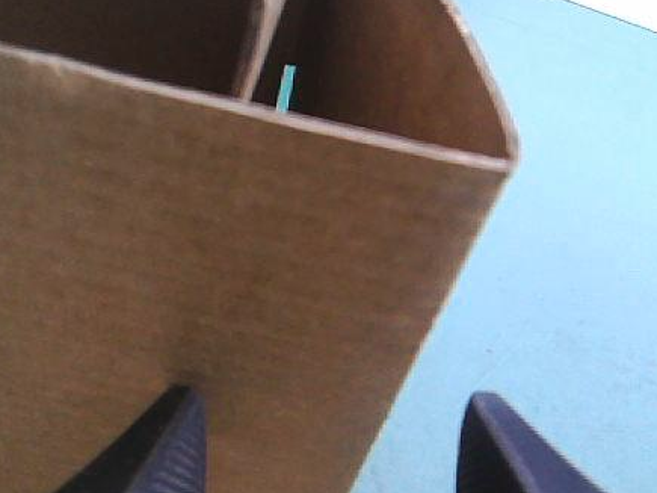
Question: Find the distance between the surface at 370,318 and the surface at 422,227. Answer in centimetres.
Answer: They're about 1.9 cm apart.

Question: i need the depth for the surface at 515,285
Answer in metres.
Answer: 0.323 m or so.

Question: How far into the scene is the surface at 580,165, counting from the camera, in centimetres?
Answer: It's 38.9 cm away.

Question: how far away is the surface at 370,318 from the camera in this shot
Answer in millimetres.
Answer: Estimated at 106 mm.

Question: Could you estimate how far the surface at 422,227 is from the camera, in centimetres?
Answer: 9.4 cm from the camera.

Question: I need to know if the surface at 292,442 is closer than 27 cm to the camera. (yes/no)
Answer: Yes.

